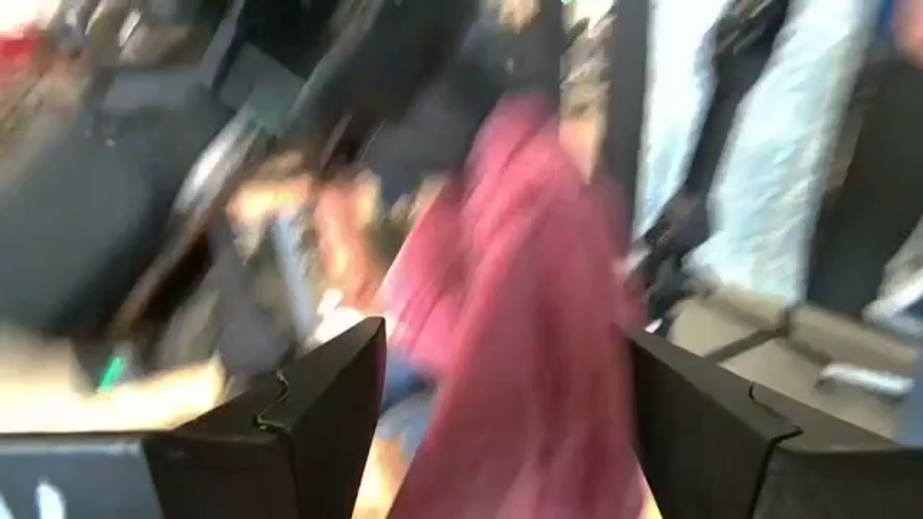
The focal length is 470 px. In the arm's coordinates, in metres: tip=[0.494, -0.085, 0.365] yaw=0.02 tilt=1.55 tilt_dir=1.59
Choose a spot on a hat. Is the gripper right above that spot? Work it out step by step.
Hat: at (527, 304)
Spot straight below the gripper: (508, 344)
Gap right in the picture ≈ 0.004 m
Gap up in the picture ≈ -0.010 m, after correcting for the viewing angle (in raw pixels, the point is above the landing spot)
Picture right, in the arm's axes = (cos(yaw), sin(yaw)) = (cos(0.02), sin(0.02)) = (1.000, 0.020)
Picture up, in the arm's axes = (-sin(yaw), cos(yaw)) = (-0.020, 1.000)
Move = gap right * picture right + gap up * picture up = 0.004 * (1.000, 0.020) + (-0.010) * (-0.020, 1.000) = (0.004, -0.010) m
New position = tip + move = (0.494, -0.085) + (0.004, -0.010) = (0.498, -0.095) m
Length of the move = sqrt(0.004^2 + (-0.010)^2) = 0.011 m
Lined up (within 0.02 m)? 0.011 < 0.02, so yes
